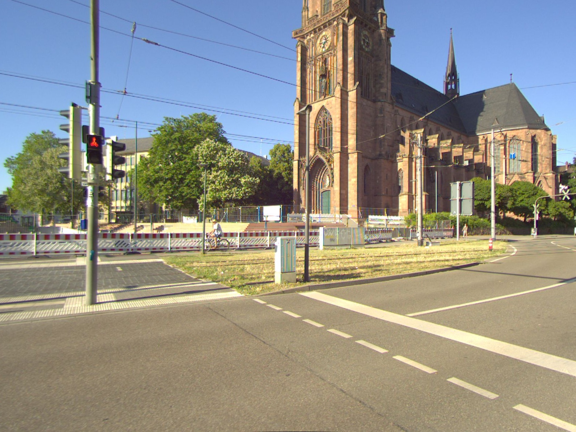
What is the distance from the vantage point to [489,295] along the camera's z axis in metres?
7.67

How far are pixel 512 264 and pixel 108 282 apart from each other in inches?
568

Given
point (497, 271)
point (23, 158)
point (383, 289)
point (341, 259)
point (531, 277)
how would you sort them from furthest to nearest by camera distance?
point (23, 158) → point (341, 259) → point (497, 271) → point (531, 277) → point (383, 289)

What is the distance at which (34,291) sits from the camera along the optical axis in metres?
9.04

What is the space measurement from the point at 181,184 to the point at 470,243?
41.7m

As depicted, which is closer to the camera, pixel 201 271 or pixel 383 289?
pixel 383 289

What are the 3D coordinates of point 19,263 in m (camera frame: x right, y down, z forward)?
(-10.55, 1.80, 14.26)

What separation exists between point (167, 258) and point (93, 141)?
994 cm

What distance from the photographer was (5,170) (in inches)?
2919

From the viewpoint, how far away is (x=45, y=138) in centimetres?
7740

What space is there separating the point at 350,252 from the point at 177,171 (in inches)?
1611

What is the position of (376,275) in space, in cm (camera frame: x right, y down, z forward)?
(256, 166, 1015)

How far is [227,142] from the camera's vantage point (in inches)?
2309

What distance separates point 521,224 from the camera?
179 ft

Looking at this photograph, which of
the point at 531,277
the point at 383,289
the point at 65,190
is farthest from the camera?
the point at 65,190

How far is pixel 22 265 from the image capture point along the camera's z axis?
13595 millimetres

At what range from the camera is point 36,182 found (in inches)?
2525

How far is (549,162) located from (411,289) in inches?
3326

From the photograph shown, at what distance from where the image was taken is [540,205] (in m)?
53.0

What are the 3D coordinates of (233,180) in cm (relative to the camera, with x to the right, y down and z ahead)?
(-797, -498, 5229)

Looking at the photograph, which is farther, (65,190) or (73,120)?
(65,190)

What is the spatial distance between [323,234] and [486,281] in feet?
42.4

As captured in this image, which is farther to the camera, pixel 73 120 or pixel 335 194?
pixel 335 194
